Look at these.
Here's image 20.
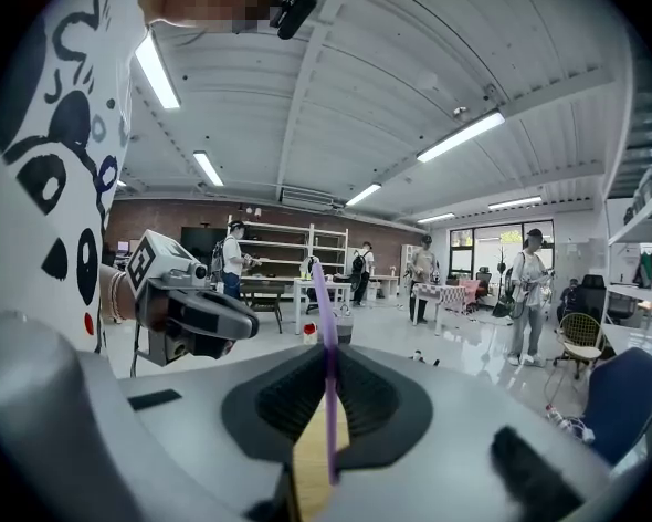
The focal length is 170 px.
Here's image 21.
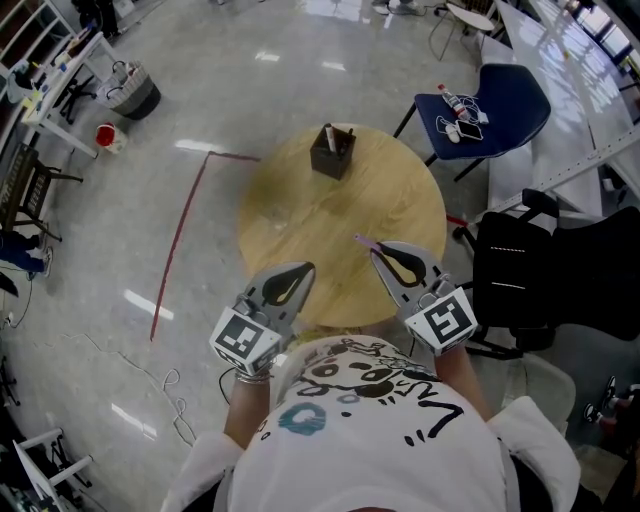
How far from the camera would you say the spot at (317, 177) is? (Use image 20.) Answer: Looks like 3.58 m.
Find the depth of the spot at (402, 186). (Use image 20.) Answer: Approximately 3.49 m.
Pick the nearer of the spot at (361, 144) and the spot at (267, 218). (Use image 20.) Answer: Pretty sure it's the spot at (361, 144).
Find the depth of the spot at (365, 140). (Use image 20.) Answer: Close to 2.24 m.
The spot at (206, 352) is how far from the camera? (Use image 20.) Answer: It's roughly 0.18 m from the lens.
